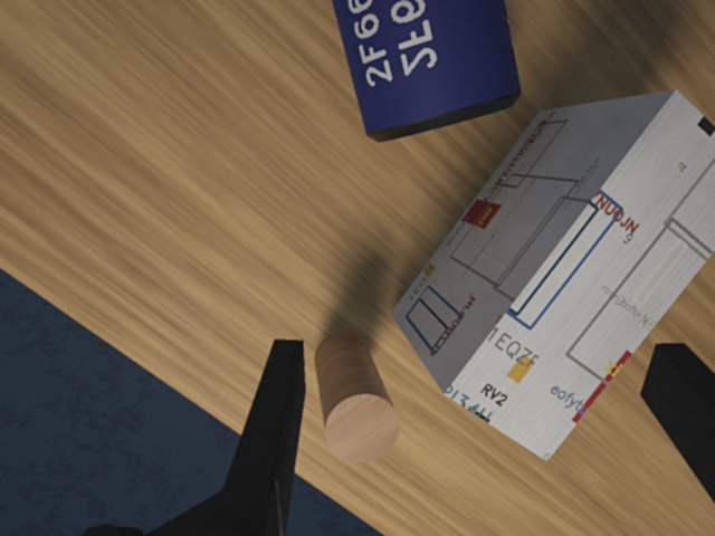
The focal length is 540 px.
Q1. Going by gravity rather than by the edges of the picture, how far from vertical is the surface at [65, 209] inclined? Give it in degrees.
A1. 90°

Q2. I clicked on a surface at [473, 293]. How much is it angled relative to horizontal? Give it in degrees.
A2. 90°

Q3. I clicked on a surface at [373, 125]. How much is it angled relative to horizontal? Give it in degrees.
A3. 73°

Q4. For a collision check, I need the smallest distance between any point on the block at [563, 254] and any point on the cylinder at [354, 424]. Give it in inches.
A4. 0.8 in

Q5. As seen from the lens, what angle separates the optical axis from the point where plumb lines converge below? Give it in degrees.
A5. 14°

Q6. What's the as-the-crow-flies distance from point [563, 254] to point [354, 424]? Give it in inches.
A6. 3.9 in

